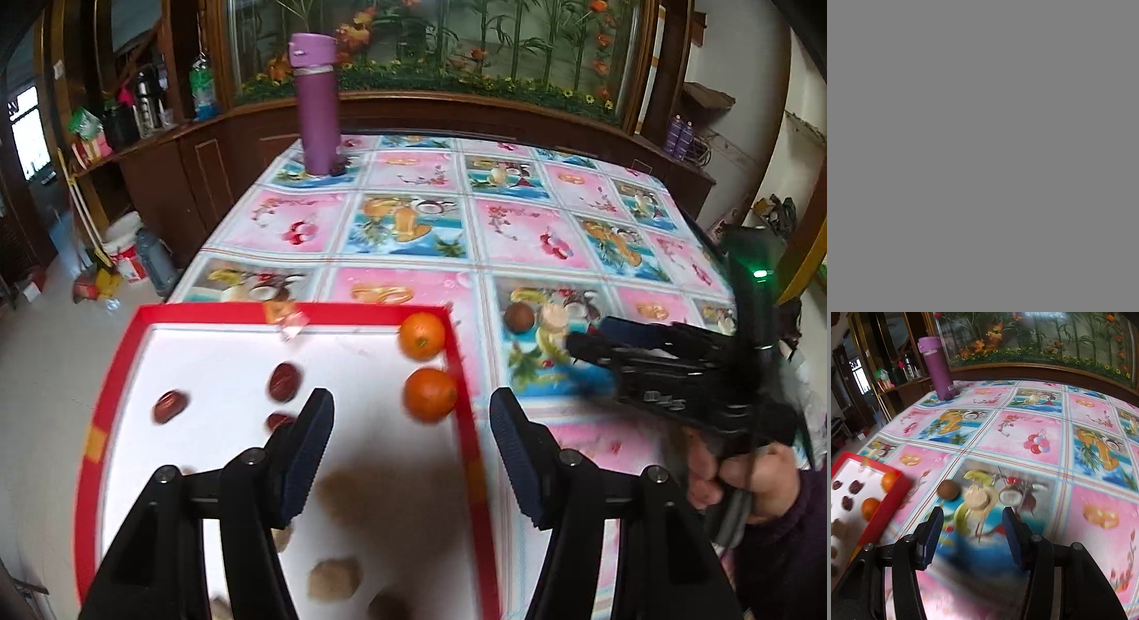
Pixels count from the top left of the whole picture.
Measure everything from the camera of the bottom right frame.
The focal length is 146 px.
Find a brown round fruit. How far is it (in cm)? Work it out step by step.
Pixel: (947, 489)
Endpoints: (939, 485), (958, 496)
Apparent size = √((958 − 939)² + (496 − 485)²) = 22 px
Actual size ≈ 2.4 cm
Distance = focal length × actual size / apparent size = 146 × 2.4 / 22 = 15.9 cm
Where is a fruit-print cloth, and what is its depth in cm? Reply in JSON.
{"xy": [1022, 431], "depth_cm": 22.0}
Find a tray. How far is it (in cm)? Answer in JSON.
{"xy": [896, 492], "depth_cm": 16.3}
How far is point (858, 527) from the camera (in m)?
0.15
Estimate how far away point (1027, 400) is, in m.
0.30
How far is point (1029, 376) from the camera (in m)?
0.85
